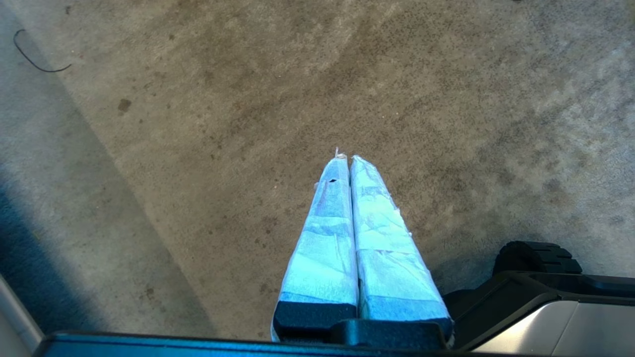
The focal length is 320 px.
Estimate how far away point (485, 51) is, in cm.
52.6
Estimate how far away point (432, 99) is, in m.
0.534
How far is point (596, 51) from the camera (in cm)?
52.5
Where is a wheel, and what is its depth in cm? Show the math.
Position in the image: (523, 256)
Endpoints: (497, 258), (571, 256)
Size in pixels = sqrt((571 - 497)**2 + (258 - 256)**2) = 74 px
Physical size ~ 10.7 cm
Distance from the camera = focal length * physical size / size in pixels = 320 * 10.7 / 74 = 46.3 cm
